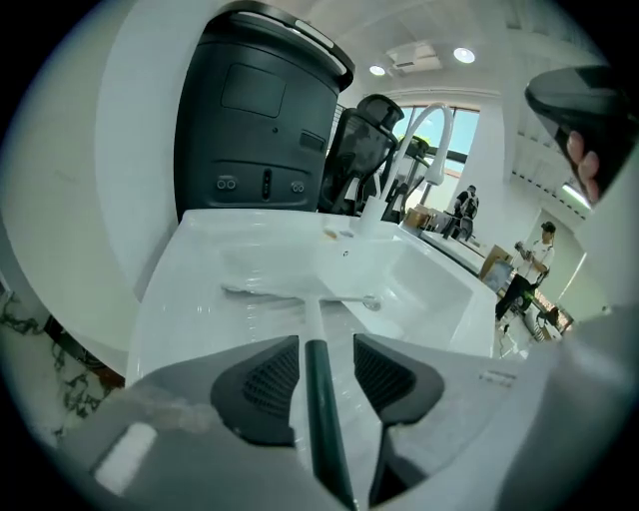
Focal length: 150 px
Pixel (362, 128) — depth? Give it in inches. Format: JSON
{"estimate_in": 26.3}

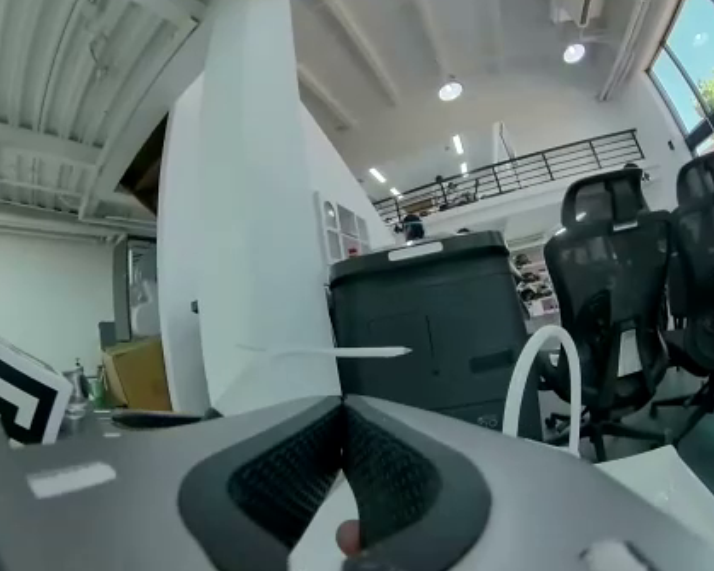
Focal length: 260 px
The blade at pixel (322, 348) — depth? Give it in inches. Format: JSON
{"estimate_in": 23.7}

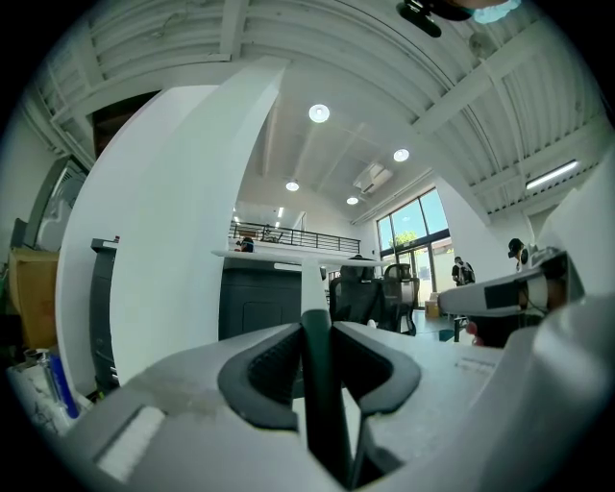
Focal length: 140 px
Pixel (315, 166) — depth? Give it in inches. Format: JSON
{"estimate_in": 201.5}

